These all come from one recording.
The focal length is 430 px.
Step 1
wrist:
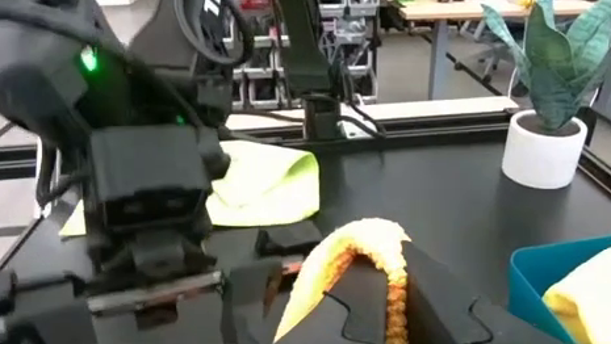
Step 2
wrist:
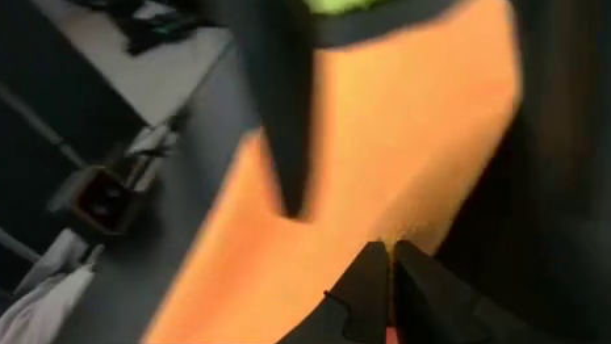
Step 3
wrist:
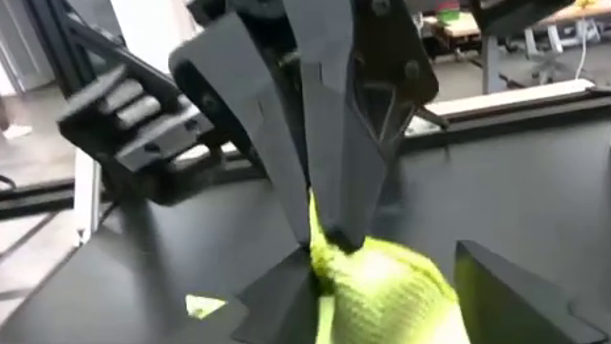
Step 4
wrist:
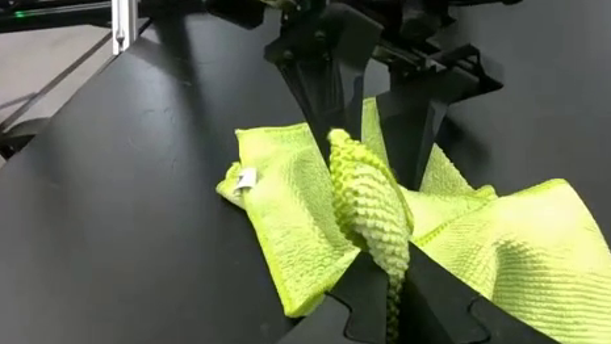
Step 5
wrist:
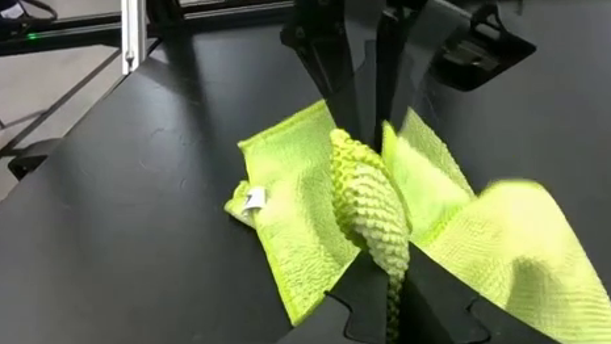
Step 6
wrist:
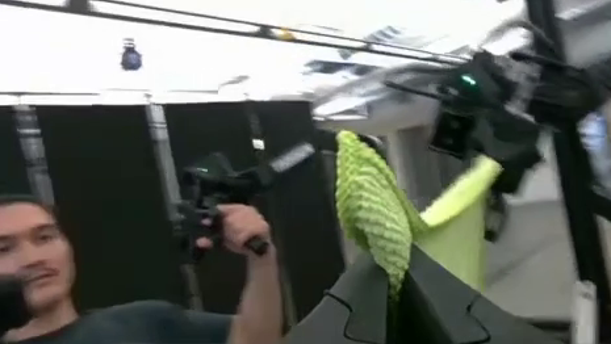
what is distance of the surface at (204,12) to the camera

It's roughly 116.6 inches from the lens.

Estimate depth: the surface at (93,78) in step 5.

It's about 114.0 inches away.

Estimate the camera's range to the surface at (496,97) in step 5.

Roughly 12.5 inches.

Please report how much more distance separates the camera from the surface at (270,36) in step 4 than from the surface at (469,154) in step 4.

My estimate is 7.3 inches.

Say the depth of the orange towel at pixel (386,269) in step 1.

The camera is 3.3 inches from the orange towel at pixel (386,269) in step 1.

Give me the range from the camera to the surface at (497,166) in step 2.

About 8.3 inches from the camera.

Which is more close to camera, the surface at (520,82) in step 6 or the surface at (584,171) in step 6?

I'd say the surface at (520,82) in step 6.

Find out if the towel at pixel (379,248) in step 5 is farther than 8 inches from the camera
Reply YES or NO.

NO

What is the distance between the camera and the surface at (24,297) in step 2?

I'd say 32.3 inches.

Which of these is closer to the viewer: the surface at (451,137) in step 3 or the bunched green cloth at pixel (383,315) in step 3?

The bunched green cloth at pixel (383,315) in step 3 is closest.

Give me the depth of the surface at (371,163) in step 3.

The depth is 4.2 inches.

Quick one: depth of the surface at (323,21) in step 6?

Approximately 133.3 inches.

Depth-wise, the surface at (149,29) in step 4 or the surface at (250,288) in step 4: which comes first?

The surface at (250,288) in step 4 sits closer.

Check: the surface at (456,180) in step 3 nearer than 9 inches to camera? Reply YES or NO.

NO

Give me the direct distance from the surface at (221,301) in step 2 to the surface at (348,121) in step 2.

I'd say 5.6 inches.

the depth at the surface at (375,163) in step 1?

I'd estimate 24.2 inches.

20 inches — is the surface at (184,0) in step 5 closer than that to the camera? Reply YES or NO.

NO

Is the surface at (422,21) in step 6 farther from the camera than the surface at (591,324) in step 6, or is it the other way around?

That's the surface at (422,21) in step 6.

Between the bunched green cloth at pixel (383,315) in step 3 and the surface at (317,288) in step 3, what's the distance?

Approximately 0.7 inches.

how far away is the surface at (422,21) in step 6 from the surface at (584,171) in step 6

Close to 131.7 inches.

